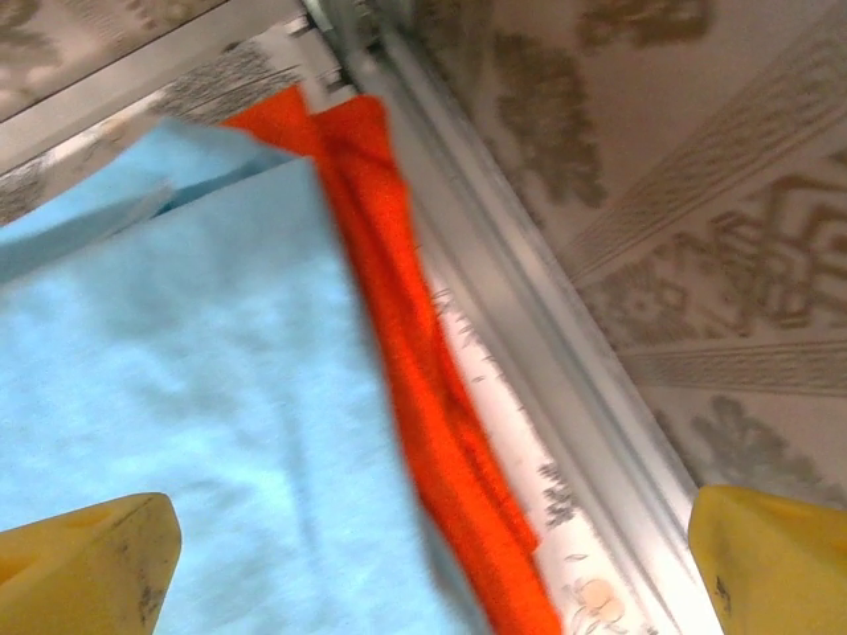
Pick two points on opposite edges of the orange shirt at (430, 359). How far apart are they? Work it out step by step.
Actual size ≈ 17.3 cm
Opposite edges: (290, 89), (535, 559)
Size in pixels = √((535 - 290)² + (559 - 89)²) = 530 px
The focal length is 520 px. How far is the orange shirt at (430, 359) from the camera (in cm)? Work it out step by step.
Depth = focal length × actual size / size in pixels = 520 × 17.3 / 530 = 17.0 cm
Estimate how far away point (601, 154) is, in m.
0.145
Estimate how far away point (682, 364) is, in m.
0.167
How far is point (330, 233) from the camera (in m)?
0.147
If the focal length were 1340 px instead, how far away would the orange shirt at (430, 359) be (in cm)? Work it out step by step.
Depth = focal length × actual size / size in pixels = 1340 × 17.3 / 530 = 43.7 cm
